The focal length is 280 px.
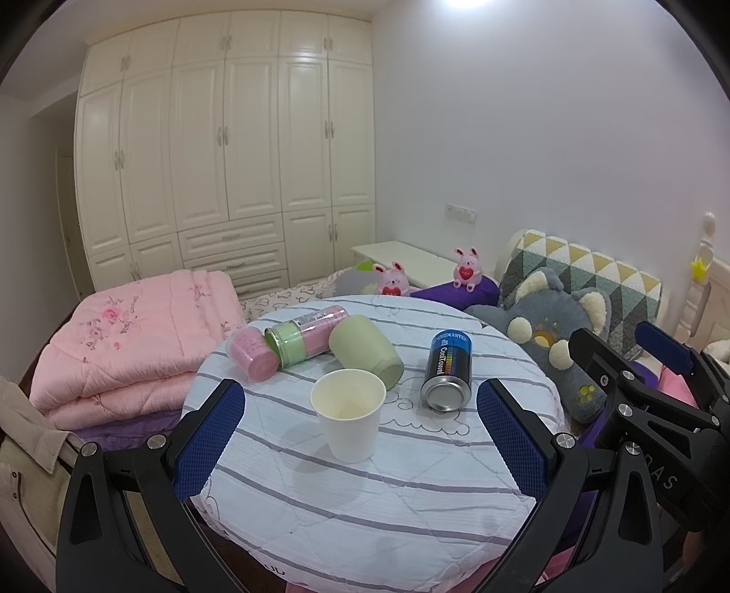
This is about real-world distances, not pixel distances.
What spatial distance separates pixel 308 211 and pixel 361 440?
2004 millimetres

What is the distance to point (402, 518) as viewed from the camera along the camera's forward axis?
200 millimetres

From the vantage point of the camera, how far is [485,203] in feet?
4.265

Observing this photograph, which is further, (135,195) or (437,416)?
(135,195)

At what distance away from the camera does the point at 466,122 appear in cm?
123.0

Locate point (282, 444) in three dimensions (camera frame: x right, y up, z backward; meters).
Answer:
(-0.089, -0.168, -0.288)

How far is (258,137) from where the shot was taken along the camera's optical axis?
1642 mm

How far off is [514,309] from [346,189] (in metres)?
1.656

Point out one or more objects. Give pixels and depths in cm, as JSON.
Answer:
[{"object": "cream wardrobe", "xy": [228, 151], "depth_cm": 159.0}]

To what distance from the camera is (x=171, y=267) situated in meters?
1.687

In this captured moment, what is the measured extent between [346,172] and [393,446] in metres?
2.126

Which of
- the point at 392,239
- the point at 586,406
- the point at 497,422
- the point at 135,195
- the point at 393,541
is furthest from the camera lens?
the point at 392,239

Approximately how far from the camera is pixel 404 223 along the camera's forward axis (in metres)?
1.986

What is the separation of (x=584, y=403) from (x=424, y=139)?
1665mm

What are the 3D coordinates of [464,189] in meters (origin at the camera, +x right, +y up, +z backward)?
(0.588, 0.621, -1.410)

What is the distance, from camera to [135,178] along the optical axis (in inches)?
52.20

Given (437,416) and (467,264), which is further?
(467,264)

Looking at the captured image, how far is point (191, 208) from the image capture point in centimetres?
162.1
